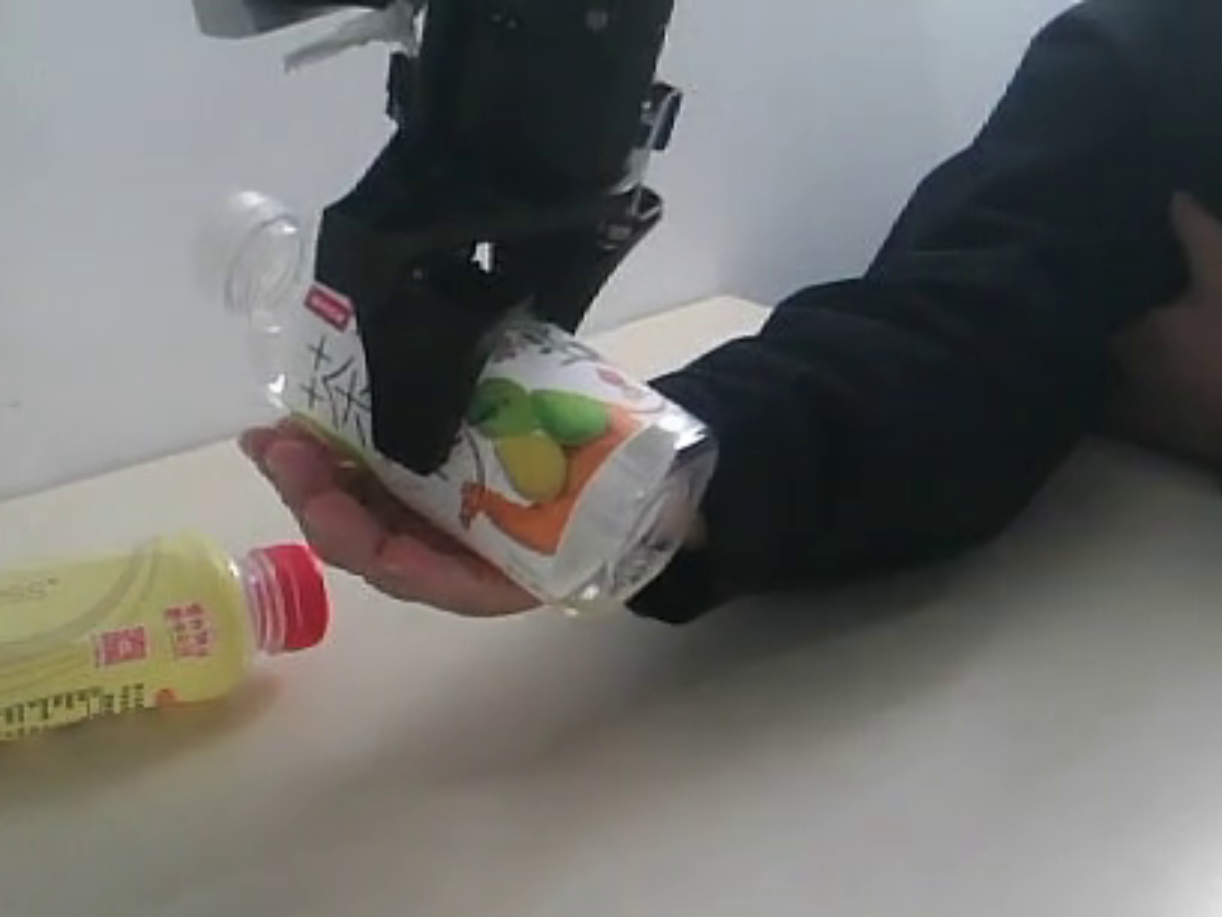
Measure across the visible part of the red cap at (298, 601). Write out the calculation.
True size ≈ 3.9 cm
Edge pixels: (284, 545), (310, 647)
Size in pixels = √((310 − 284)² + (647 − 545)²) = 105 px
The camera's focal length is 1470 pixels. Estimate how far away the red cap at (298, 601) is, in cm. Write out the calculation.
Distance from the camera = focal length × true size ÷ size in pixels = 1470 × 3.9 ÷ 105 = 54.6 cm
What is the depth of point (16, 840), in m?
0.473
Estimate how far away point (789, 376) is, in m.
0.579
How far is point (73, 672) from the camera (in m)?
0.492
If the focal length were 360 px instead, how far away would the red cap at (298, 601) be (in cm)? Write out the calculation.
Distance from the camera = focal length × true size ÷ size in pixels = 360 × 3.9 ÷ 105 = 13.4 cm
